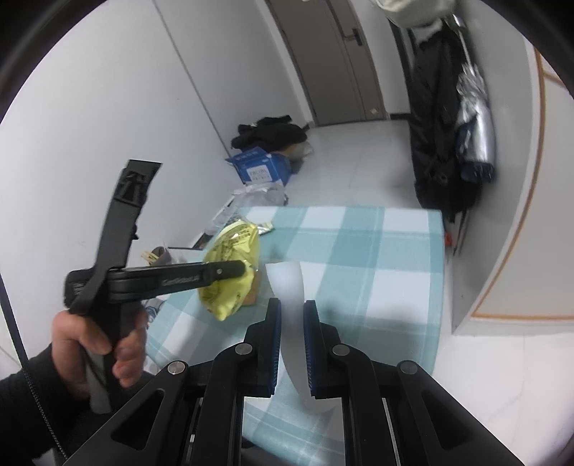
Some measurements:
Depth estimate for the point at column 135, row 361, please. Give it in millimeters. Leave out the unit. 128
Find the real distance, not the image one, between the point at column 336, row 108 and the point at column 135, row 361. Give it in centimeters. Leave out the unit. 257.8
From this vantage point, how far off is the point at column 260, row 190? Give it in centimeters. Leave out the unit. 123.0
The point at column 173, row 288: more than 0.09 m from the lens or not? yes
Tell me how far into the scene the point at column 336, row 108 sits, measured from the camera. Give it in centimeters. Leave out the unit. 203.7
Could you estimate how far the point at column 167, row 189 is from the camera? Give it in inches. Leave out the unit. 38.4
